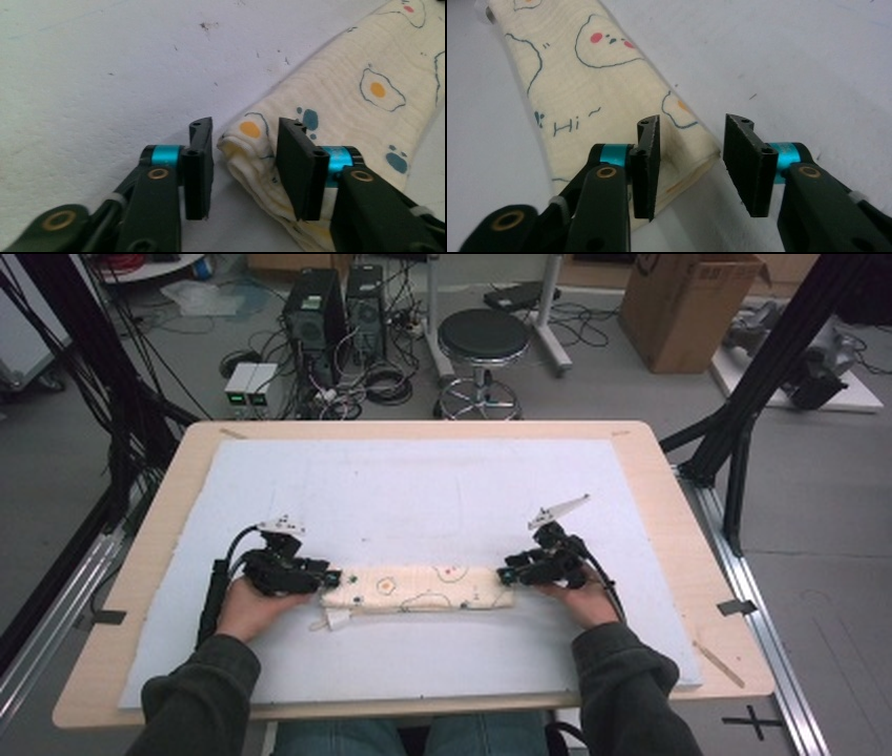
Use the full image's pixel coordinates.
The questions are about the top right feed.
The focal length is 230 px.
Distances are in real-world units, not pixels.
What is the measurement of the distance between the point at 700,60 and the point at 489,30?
0.218 metres

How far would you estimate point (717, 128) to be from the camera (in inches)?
4.72

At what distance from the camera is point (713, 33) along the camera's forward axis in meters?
0.146

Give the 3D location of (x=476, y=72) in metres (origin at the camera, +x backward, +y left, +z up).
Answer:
(-0.199, 0.170, 0.046)

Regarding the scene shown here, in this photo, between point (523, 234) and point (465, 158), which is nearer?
point (523, 234)

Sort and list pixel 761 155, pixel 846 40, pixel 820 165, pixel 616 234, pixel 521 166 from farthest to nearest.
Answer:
pixel 521 166 → pixel 846 40 → pixel 820 165 → pixel 761 155 → pixel 616 234

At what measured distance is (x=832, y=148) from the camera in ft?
0.334

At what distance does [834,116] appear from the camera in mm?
107

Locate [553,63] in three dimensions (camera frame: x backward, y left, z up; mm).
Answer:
(-148, 75, 41)

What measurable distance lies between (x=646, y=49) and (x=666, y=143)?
0.272 ft

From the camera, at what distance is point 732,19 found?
14.7 cm

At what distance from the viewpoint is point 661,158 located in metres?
0.100

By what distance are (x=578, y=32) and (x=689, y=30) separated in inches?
2.97

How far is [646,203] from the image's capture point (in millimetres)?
71

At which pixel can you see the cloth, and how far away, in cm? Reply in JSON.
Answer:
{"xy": [583, 68], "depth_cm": 13.4}

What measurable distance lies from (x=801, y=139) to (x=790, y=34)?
6.4 cm

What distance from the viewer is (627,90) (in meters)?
0.116

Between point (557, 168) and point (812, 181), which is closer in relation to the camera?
point (812, 181)
